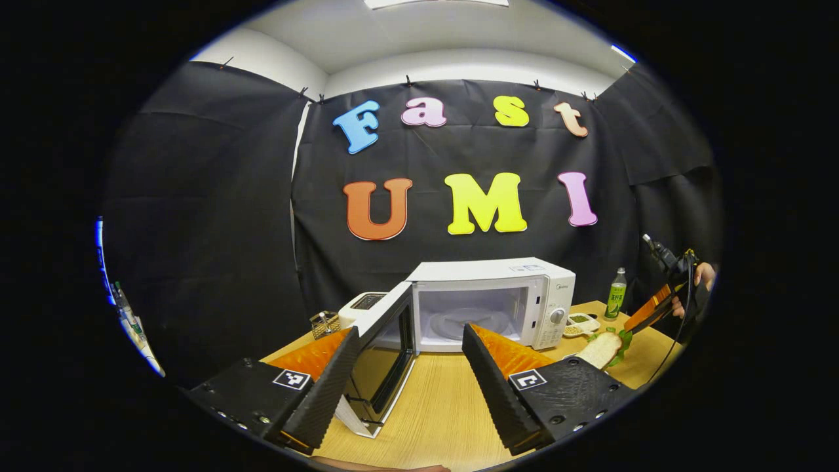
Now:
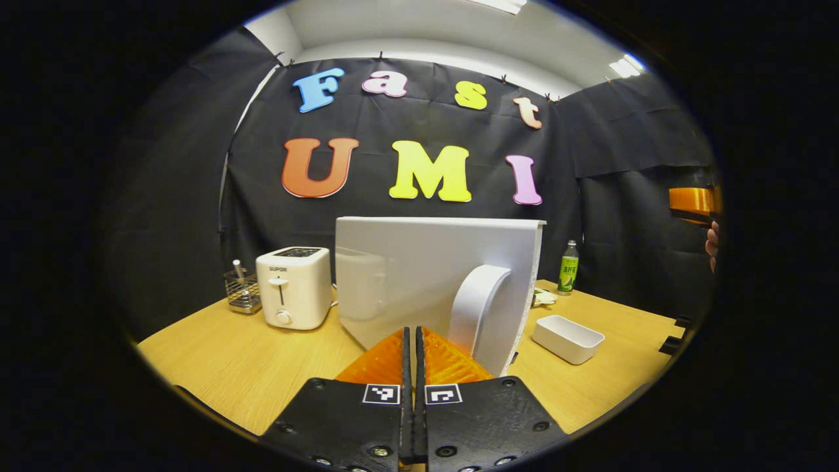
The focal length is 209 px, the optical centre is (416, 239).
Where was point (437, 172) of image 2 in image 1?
[491, 203]
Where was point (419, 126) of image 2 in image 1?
[467, 156]
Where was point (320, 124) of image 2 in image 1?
[372, 164]
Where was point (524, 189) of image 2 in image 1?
[578, 209]
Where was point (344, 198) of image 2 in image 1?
[407, 239]
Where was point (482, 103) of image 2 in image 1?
[524, 119]
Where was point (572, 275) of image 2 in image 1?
[619, 302]
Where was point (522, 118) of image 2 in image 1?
[567, 127]
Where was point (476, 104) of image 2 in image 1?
[518, 121]
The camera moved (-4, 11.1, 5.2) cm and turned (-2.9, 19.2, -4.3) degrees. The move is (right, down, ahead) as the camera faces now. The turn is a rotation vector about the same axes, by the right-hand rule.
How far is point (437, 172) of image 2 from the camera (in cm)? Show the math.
In image 1: (491, 203)
Lens distortion: too large to triangulate
Estimated depth ≈ 82.3 cm
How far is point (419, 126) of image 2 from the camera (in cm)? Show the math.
In image 1: (467, 156)
Lens distortion: too large to triangulate
Estimated depth ≈ 79.4 cm
